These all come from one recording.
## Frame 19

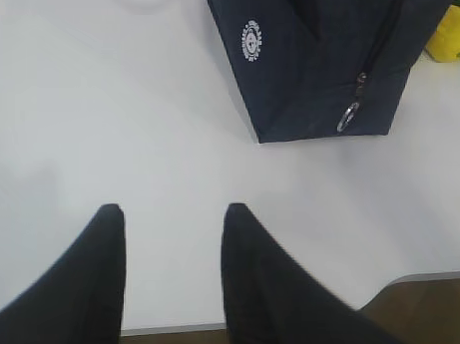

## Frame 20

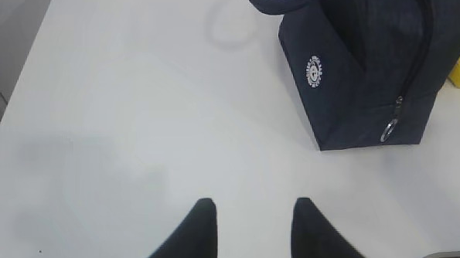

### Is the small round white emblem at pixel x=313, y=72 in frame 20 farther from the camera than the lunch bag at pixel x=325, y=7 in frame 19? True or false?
true

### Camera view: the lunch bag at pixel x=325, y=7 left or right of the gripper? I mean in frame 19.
right

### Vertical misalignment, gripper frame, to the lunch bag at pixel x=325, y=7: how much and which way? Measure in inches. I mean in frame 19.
up by 1.0

